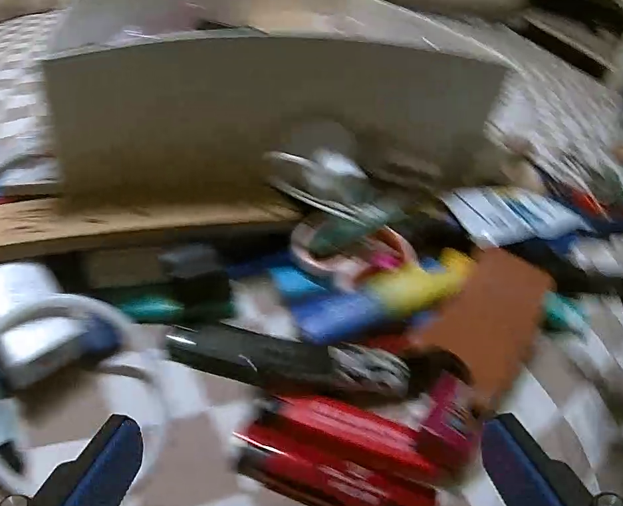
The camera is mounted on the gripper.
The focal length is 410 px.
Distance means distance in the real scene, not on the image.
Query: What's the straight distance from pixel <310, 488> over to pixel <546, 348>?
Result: About 159 millimetres apart.
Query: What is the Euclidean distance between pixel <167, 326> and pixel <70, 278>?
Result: It comes to 52 millimetres.
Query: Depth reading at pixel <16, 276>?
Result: Approximately 136 millimetres.
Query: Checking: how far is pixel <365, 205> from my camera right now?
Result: About 222 millimetres from the camera.
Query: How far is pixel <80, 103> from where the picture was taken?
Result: It's roughly 151 millimetres from the lens.
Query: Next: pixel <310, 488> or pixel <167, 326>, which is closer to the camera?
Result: Pretty sure it's pixel <310, 488>.
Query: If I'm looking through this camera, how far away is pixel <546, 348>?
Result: Around 203 millimetres.
